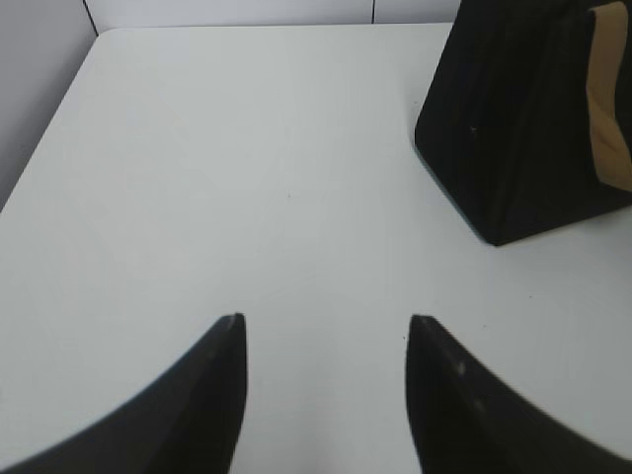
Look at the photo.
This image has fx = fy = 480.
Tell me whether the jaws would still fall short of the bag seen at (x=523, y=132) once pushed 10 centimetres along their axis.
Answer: yep
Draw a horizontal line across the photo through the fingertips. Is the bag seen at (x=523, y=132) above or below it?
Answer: above
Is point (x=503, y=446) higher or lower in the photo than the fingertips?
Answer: lower
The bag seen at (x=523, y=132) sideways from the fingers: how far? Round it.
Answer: right 14 centimetres
